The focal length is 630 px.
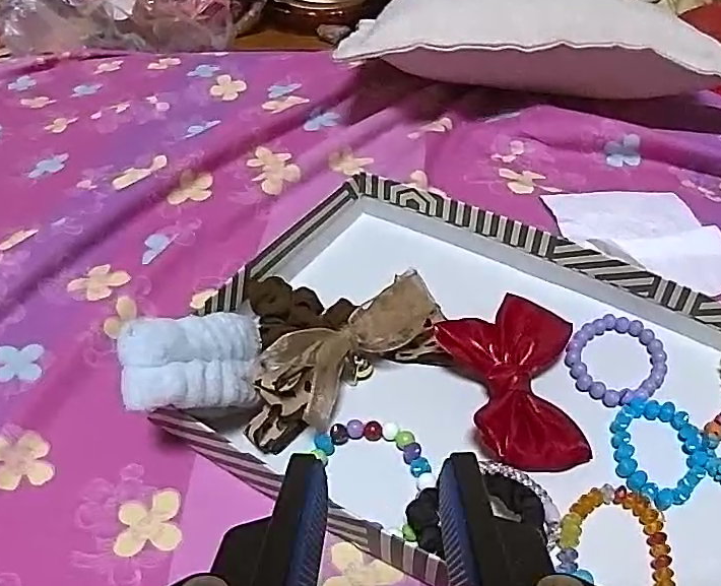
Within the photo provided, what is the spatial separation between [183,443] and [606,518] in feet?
0.732

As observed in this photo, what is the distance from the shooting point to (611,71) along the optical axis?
0.529 meters

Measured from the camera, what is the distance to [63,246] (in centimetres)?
42.1

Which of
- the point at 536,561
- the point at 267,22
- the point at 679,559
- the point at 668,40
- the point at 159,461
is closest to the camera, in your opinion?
the point at 536,561

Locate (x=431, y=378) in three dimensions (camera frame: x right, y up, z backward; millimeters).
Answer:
(40, -48, -349)

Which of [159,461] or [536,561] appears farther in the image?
[159,461]

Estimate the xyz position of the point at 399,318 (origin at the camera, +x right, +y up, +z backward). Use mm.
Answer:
(22, -14, -345)

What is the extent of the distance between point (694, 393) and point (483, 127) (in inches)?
12.83

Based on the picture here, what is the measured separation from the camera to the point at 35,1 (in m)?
0.736

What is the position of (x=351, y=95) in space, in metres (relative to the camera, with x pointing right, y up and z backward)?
(-0.010, 0.199, -0.611)

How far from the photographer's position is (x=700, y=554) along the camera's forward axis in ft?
0.848

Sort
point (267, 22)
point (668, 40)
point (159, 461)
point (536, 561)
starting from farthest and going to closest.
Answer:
point (267, 22) → point (668, 40) → point (159, 461) → point (536, 561)

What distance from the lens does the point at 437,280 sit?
410 mm

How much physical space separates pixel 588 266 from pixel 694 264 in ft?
0.357

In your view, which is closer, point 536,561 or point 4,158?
point 536,561

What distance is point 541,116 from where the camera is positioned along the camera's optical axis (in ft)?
1.813

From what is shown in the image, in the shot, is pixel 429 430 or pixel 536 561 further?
pixel 429 430

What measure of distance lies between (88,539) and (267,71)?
53.5 cm

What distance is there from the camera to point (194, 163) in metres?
0.494

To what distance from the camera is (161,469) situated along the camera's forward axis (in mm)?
306

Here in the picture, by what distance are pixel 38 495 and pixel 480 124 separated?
1.571 feet

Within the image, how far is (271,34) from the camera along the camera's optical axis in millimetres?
874

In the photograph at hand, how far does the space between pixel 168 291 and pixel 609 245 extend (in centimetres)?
30.8
